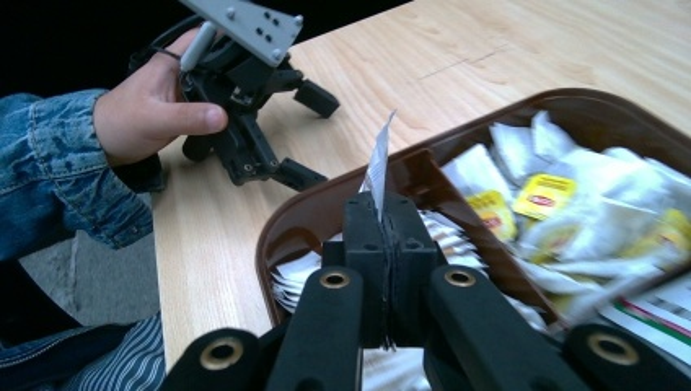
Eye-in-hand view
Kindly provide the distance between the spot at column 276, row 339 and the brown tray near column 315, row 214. 16.8 cm
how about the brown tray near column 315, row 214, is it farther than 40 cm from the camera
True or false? false
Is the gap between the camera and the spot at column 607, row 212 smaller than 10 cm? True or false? false
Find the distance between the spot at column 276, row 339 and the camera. 6.5 cm
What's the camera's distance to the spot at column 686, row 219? 20.2 cm
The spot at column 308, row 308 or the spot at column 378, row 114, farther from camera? the spot at column 378, row 114
